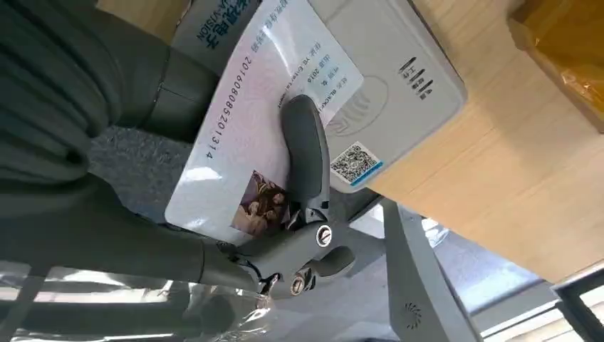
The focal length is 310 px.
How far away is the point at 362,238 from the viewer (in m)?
1.540

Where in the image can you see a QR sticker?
(355, 164)
